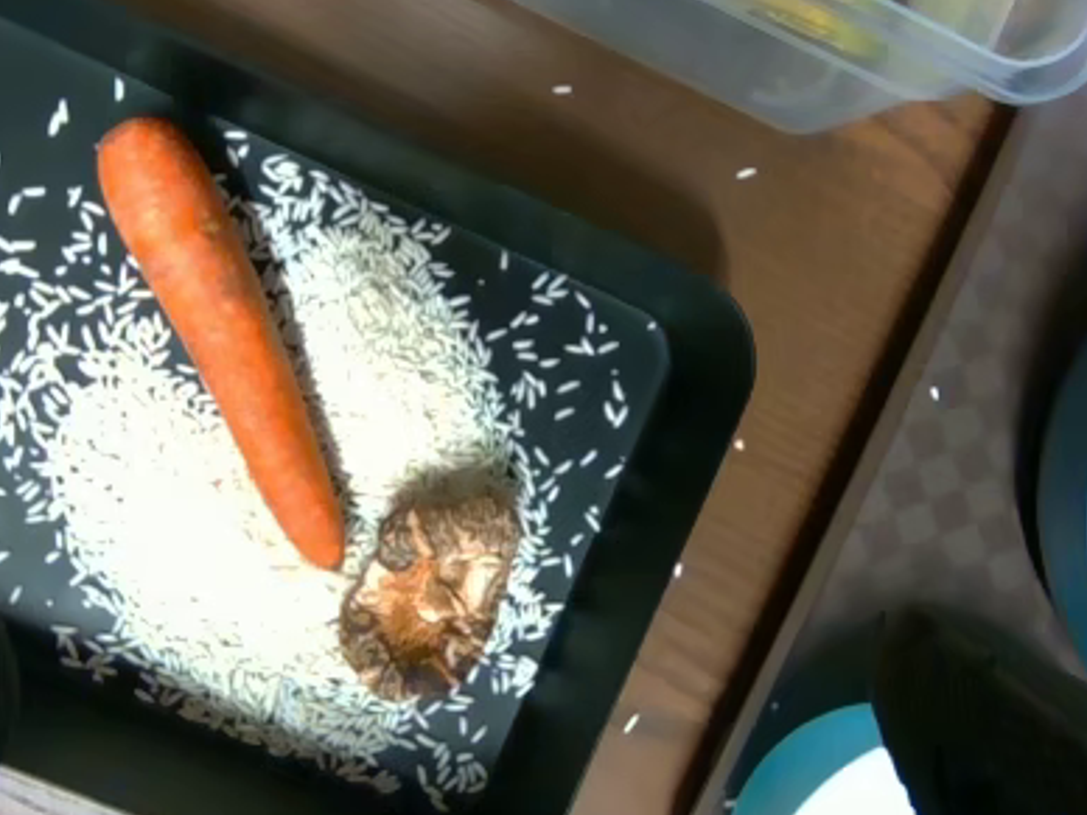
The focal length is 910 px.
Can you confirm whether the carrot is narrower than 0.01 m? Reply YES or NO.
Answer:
NO
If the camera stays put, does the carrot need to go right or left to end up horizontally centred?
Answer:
right
